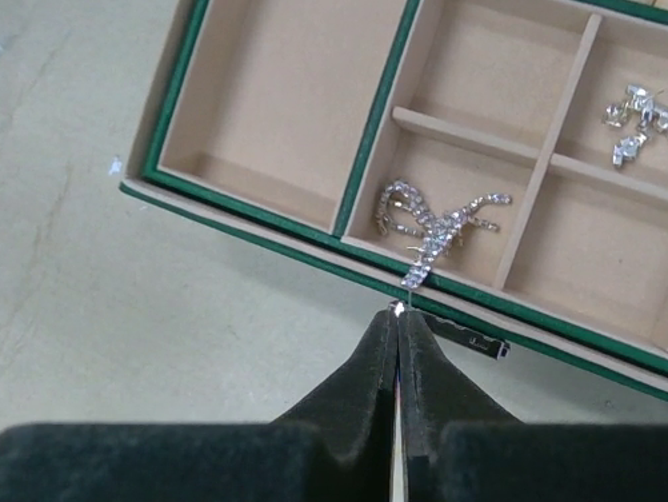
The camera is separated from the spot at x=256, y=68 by 19.8 centimetres.
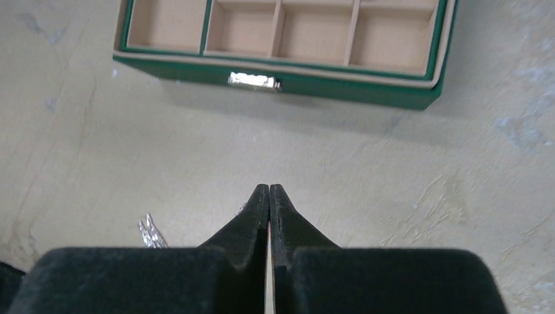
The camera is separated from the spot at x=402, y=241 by 24.2 centimetres.
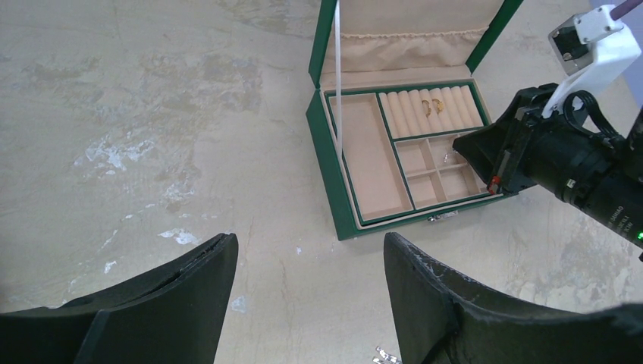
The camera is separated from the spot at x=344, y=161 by 35.2 centimetres.
